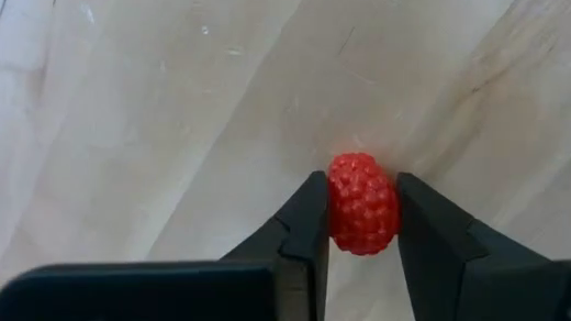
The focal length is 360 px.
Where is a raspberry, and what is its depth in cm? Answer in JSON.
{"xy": [364, 212], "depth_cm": 9.2}
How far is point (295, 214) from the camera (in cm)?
7.6
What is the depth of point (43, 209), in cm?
11.7
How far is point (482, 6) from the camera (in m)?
0.09
